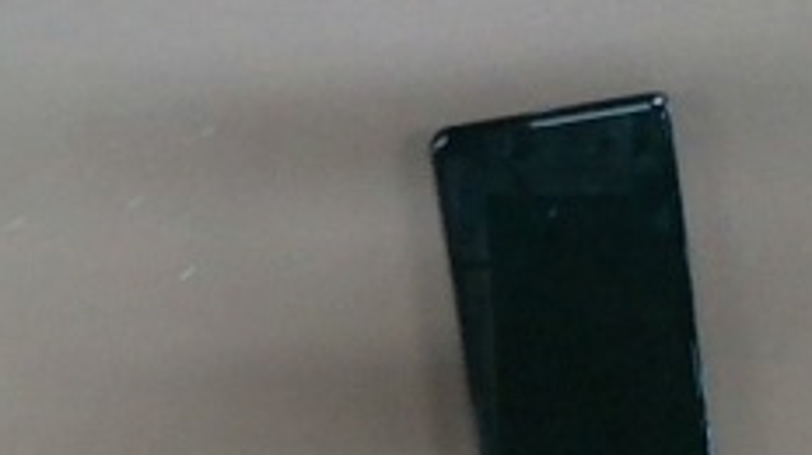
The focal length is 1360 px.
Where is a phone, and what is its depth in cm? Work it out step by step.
Pixel: (558, 201)
Edges: (466, 369), (695, 336)
Span in pixels = sqrt((695 - 466)^2 + (369 - 336)^2) = 231 px
Physical span ≈ 7.0 cm
Depth = focal length * physical span / span in pixels = 1360 * 7.0 / 231 = 41.2 cm
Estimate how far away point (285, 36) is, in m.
0.40
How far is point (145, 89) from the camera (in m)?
0.40
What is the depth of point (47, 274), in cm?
41.6
